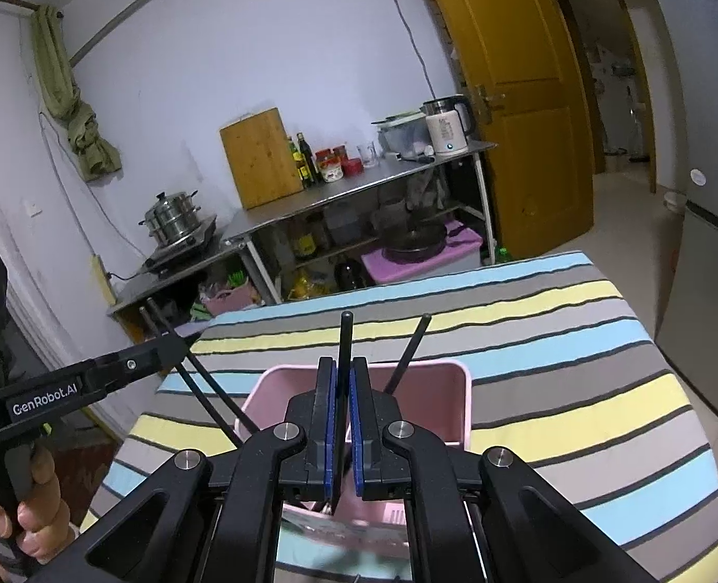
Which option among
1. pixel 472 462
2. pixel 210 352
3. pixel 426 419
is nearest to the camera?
pixel 472 462

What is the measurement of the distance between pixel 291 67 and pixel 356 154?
1.856ft

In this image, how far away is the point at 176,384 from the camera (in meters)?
0.462

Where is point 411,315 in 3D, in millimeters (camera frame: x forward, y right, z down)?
(461, 76, 35)

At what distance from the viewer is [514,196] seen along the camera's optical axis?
1412 millimetres

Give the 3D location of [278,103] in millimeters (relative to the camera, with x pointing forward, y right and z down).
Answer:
(1317, -376, -908)

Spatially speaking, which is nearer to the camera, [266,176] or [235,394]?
[235,394]

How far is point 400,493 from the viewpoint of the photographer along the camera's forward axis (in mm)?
66

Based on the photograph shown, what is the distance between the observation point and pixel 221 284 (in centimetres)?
122.9

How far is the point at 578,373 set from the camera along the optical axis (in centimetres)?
26.9

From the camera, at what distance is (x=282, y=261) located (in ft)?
4.949

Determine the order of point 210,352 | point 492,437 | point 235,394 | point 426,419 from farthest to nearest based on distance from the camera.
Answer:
point 210,352
point 235,394
point 492,437
point 426,419

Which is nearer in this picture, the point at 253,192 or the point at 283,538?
the point at 283,538

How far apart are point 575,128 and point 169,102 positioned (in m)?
2.169

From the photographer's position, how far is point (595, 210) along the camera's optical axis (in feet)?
5.983

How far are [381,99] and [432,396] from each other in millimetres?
1586

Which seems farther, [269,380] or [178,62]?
[178,62]

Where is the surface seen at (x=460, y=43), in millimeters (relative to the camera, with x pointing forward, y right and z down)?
(1035, 466, -1082)

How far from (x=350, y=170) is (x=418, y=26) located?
0.928 meters

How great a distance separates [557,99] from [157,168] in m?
2.120

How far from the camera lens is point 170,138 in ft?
4.131

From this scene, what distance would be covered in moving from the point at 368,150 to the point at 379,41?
0.617m

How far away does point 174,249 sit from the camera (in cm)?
112.7
